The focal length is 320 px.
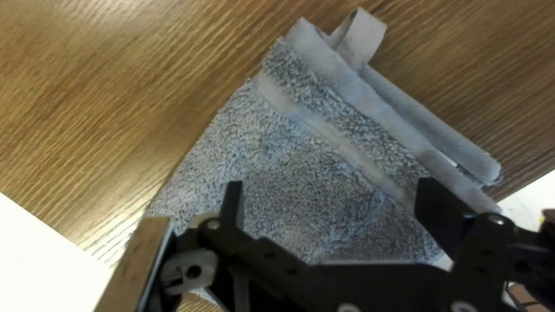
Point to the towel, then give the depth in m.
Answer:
(299,173), 0.195 m

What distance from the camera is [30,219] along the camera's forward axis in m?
0.228

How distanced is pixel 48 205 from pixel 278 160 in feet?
0.558

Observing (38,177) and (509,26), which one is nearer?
(509,26)

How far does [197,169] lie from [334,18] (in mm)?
121

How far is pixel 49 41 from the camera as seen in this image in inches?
7.01

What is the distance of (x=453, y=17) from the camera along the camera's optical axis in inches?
6.64

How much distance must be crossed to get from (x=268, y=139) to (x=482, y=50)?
0.421 ft

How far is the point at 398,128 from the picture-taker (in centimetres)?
17.9

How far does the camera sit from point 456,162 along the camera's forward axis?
18.1 centimetres

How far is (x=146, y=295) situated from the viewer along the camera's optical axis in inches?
3.18

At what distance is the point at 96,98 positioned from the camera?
19.3 cm

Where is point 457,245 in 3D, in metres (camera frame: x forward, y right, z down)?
(0.128, 0.072, 0.036)

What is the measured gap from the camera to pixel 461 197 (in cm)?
17.6

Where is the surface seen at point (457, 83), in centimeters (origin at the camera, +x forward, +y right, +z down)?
(18.2, 10.3, -4.2)

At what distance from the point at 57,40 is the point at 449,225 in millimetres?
221

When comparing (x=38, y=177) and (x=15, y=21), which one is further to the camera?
(x=38, y=177)
